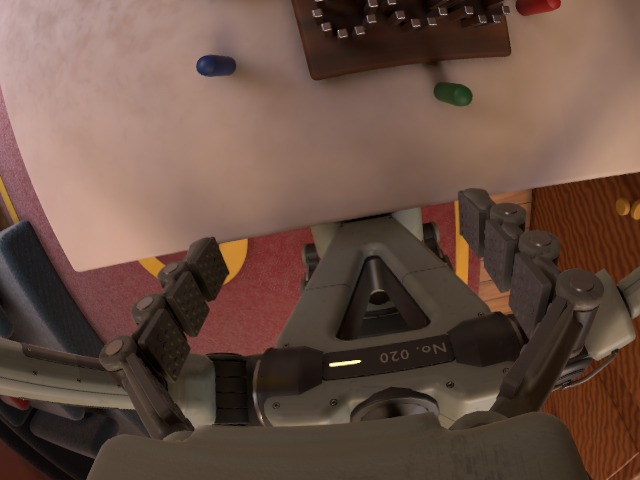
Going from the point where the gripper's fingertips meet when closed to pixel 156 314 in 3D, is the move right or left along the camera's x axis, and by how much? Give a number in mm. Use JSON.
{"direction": "left", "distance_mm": 66}

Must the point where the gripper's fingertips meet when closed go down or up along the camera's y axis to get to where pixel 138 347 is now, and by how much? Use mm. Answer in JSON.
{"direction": "down", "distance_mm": 40}

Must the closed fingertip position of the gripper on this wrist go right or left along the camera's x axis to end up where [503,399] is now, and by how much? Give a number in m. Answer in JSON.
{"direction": "right", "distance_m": 0.032}

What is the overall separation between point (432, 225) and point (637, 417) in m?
0.925

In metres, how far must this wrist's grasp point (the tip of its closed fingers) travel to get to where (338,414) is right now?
0.233

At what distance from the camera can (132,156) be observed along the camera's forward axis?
0.418 m

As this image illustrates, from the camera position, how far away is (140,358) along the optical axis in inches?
3.41

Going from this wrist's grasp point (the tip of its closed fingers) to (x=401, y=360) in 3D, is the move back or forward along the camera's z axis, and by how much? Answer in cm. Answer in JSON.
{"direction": "forward", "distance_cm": 17.1}

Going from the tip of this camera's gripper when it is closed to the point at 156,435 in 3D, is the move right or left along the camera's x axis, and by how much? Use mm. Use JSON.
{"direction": "left", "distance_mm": 49}

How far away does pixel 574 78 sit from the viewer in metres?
0.321

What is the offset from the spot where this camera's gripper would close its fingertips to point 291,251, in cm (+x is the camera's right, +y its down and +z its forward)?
(-13.0, 5.2, 123.0)

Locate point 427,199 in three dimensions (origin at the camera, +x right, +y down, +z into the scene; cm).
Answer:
(15.0, -5.6, 43.1)

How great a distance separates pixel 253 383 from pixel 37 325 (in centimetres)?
204.1

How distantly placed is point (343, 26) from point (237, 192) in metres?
0.261

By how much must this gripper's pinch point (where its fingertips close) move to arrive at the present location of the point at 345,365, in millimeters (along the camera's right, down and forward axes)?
(20, 140, 184)

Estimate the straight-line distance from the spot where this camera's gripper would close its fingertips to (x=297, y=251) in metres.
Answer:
1.234

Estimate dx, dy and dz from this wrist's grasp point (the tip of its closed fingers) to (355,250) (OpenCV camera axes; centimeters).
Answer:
(5.2, 2.0, 39.2)

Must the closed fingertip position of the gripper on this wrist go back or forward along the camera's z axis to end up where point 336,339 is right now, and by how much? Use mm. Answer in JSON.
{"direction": "forward", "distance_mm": 228}

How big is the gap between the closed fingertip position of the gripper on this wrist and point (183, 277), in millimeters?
71

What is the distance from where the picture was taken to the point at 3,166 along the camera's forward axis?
3.975ft
